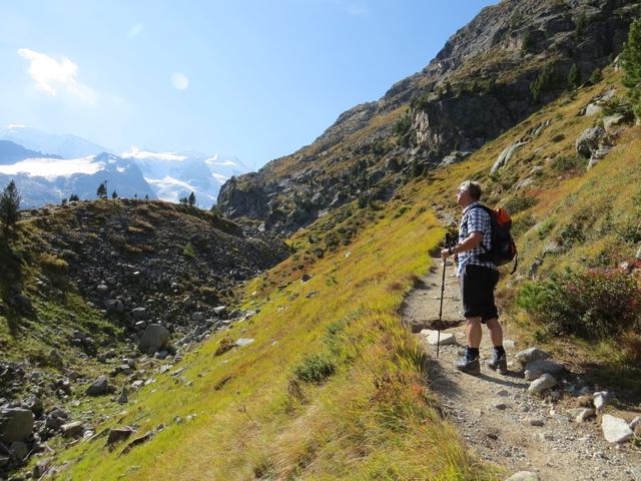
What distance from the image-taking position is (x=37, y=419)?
20266 millimetres

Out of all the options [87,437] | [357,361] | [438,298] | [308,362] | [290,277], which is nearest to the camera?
[357,361]

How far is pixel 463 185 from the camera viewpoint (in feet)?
24.9

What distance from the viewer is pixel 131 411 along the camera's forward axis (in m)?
19.6

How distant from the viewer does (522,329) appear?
8.52 meters

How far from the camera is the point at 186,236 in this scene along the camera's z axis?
54844mm

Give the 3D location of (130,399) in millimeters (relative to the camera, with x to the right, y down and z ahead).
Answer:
(-10821, 9051, 22422)

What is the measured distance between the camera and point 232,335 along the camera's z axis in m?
29.1

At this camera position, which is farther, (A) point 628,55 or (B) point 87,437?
(A) point 628,55

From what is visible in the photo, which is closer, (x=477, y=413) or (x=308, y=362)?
(x=477, y=413)

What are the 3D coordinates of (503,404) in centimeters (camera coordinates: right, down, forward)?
(275, 246, 591)

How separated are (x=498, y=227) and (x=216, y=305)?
126ft

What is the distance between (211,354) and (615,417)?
76.2 ft

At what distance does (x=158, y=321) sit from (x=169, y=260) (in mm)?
12755

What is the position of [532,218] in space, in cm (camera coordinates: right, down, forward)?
(987, -100, 1833)

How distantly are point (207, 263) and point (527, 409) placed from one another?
49.3m

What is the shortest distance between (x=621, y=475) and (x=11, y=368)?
28.1 metres

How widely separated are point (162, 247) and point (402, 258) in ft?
116

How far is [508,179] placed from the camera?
1382 inches

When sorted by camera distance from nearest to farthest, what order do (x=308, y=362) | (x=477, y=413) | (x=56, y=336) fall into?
1. (x=477, y=413)
2. (x=308, y=362)
3. (x=56, y=336)

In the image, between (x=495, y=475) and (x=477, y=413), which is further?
(x=477, y=413)

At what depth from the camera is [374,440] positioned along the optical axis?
196 inches

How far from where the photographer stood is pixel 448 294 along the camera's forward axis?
46.0 feet
